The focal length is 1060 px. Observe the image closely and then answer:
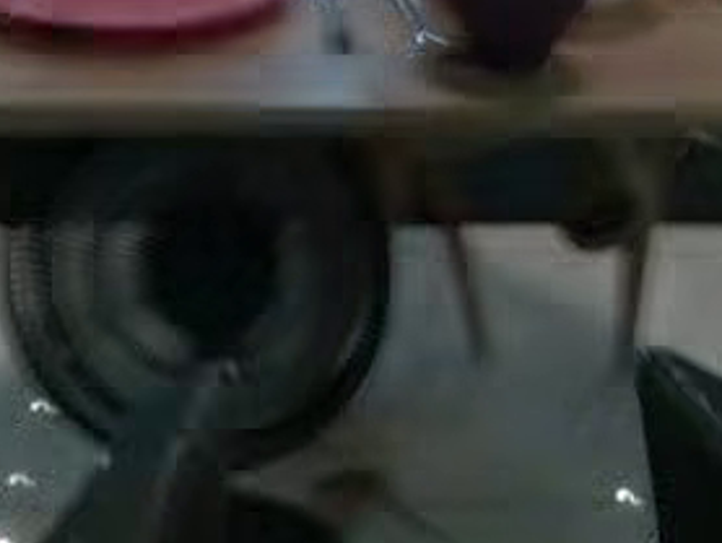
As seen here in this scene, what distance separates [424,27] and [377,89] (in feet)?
0.290

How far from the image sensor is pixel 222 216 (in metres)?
0.839

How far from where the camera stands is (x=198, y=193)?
32.52 inches

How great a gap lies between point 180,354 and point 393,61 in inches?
14.60

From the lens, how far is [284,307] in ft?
2.842

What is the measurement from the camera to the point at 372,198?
829 millimetres

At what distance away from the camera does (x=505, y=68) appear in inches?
22.78

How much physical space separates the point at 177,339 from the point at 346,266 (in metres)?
0.147

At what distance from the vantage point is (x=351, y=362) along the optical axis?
86.3 centimetres

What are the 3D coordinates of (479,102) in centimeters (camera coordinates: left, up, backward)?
(-6.1, 8.6, -54.8)

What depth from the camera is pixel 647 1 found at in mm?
681

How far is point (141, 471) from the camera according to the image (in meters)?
0.087

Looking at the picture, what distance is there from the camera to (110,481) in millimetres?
86

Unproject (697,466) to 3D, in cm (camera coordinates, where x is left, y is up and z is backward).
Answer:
(-2.9, -1.7, -9.1)

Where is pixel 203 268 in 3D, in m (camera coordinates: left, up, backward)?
(0.125, 0.002, -0.847)
